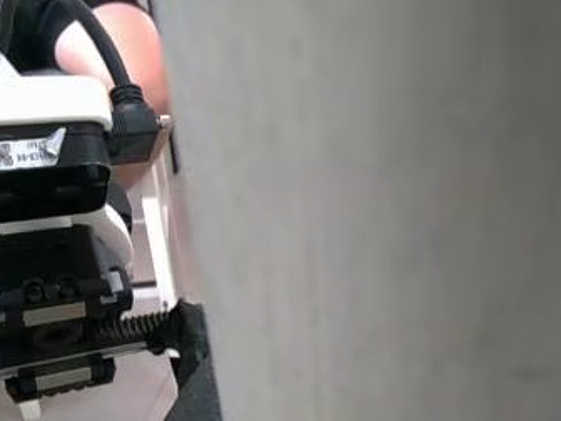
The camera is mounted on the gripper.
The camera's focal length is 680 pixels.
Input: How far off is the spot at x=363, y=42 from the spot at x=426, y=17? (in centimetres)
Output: 0.4
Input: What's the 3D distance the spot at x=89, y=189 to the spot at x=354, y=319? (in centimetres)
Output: 18.4
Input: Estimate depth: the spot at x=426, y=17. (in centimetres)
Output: 3.9
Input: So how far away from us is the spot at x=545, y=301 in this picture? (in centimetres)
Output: 4.4
